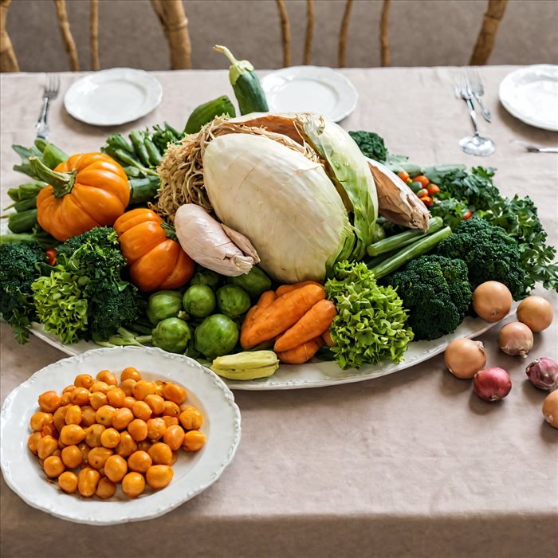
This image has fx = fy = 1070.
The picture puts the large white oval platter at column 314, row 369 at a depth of 1.82 m.
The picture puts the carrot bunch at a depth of 1.84 m.
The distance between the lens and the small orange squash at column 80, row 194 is 1.96 m.
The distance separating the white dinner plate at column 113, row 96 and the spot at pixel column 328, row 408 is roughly 1.07 m.
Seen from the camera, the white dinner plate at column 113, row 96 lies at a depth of 2.50 m.
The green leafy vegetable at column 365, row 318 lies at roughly 1.79 m from the camera.
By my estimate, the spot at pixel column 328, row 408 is 1.79 m from the camera.
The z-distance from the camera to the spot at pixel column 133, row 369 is 1.75 m.
